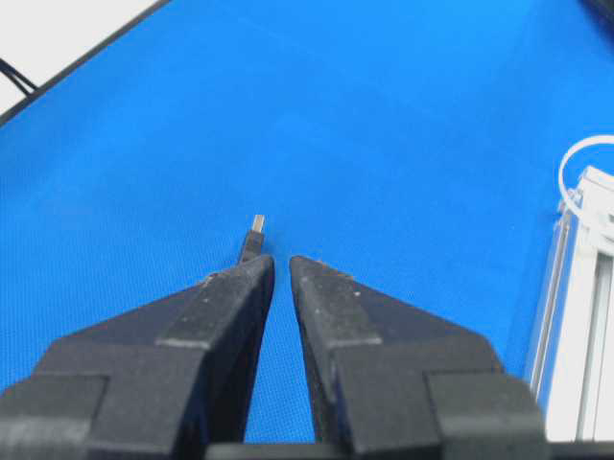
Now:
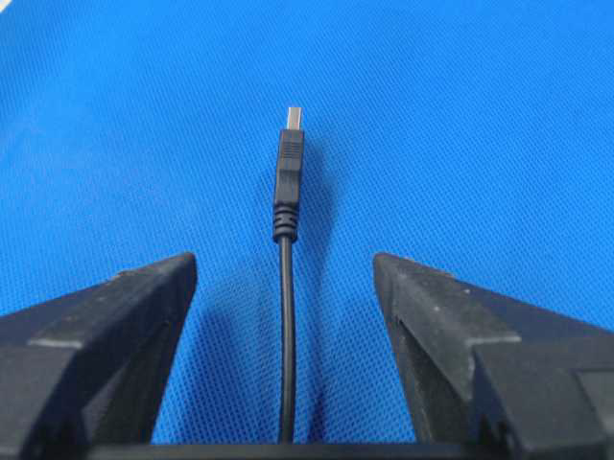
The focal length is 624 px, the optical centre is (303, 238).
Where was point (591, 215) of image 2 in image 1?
hidden
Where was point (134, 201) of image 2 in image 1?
[129, 256]
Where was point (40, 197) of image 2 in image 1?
[58, 237]
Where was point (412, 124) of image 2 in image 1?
[337, 246]
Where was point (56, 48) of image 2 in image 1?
[87, 126]
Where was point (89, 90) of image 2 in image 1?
[108, 165]
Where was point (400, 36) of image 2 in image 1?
[342, 181]
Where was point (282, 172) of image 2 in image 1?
[244, 258]
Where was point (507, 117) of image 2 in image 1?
[403, 257]
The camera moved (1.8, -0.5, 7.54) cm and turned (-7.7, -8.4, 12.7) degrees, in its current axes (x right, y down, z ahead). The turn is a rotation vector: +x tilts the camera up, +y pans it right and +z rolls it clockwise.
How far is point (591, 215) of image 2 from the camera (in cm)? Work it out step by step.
Same point in image 1: hidden, so can't triangulate
Estimated depth ≈ 18.6 cm
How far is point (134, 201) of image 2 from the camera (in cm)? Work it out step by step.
Same point in image 1: (129, 256)
Lens distortion: small
Corrected for the turn = (129, 256) rotated by (7.7, 8.4, -12.7) degrees = (222, 200)
Shift in x = 222 - 134 = 88 px
Pixels from centre = 222 - 303 = -81 px
Depth = (focal length · move right - pixels from centre · move ahead) / shift = (624 · 1.8 - (-81) · 7.54) / 88 = (1123.2 - (-610.74)) / 88 = 1733.94 / 88 = 19.7 cm
